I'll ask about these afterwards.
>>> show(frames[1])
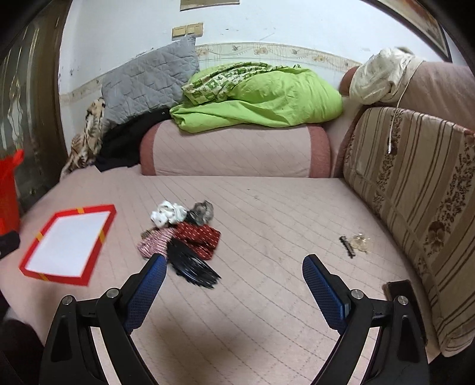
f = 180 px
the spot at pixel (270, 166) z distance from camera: 666 millimetres.
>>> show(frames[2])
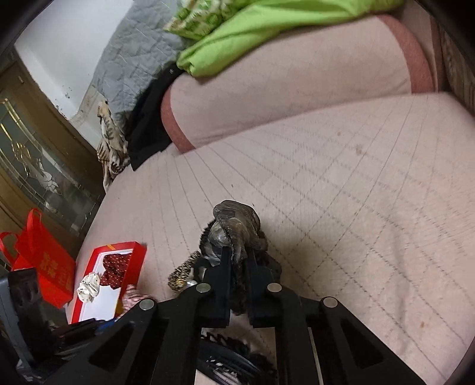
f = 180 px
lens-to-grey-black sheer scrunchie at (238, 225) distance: 126 millimetres.
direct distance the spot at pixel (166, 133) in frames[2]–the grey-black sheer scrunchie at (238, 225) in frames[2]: 603 millimetres.
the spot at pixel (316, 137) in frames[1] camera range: 645 millimetres.
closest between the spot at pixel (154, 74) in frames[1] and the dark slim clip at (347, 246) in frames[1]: The dark slim clip at (347, 246) in frames[1].
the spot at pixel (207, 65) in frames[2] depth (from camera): 324 millimetres.
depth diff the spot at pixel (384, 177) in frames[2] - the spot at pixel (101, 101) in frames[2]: -466 millimetres.
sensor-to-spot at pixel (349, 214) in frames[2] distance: 168 millimetres.
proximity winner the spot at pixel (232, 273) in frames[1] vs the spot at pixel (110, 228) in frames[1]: The spot at pixel (232, 273) in frames[1].
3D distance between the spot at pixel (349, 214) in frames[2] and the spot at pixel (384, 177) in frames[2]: 70 millimetres.
